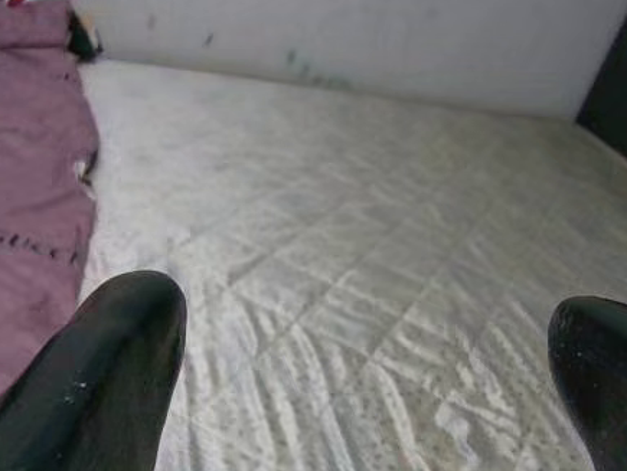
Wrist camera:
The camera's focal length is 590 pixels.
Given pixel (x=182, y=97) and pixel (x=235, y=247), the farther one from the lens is pixel (x=182, y=97).
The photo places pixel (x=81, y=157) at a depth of 31.9 inches.
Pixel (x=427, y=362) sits 25.9 inches from the camera.
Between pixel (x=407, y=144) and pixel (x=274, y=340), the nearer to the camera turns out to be pixel (x=274, y=340).
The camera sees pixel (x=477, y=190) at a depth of 42.9 inches.
